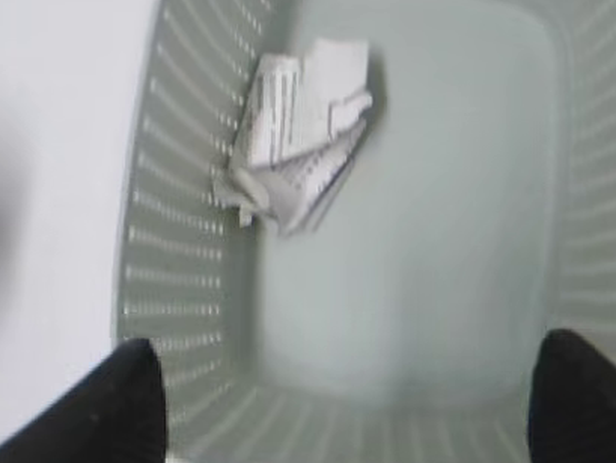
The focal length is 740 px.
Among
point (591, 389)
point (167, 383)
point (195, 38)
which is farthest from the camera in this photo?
point (195, 38)

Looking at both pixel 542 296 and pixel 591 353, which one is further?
pixel 542 296

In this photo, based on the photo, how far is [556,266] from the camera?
0.274 meters

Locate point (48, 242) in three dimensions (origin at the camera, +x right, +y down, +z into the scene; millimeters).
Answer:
(-98, 4, 289)

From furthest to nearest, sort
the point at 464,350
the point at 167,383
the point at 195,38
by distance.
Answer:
the point at 464,350 → the point at 195,38 → the point at 167,383

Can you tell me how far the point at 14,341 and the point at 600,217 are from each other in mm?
223

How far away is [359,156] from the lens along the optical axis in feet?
0.935

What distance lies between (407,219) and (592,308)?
0.245ft

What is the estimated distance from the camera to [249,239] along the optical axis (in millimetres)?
284

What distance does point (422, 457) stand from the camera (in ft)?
0.768

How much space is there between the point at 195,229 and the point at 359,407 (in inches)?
3.45

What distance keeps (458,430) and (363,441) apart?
3.4cm

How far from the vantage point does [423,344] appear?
275mm

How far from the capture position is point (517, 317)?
273 mm

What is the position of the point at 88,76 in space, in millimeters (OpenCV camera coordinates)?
(-85, -60, 294)

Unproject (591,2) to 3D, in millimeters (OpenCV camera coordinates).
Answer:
(104, -84, 268)

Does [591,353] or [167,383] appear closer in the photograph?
[591,353]

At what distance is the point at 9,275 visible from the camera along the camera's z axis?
289 mm

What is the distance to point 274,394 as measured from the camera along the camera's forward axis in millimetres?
268

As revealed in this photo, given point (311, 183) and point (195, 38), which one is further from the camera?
point (311, 183)

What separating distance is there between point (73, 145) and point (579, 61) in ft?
0.650

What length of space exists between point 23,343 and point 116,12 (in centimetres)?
13.1

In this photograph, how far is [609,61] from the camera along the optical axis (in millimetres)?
266
